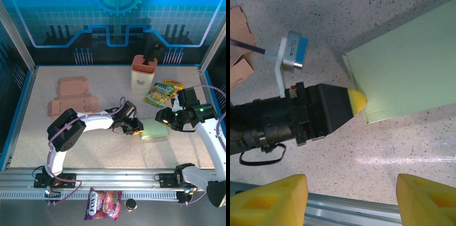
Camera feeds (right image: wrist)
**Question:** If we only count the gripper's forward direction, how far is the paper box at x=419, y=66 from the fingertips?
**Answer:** Approx. 14.3 centimetres

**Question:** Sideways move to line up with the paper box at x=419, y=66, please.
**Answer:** 7.7 centimetres right

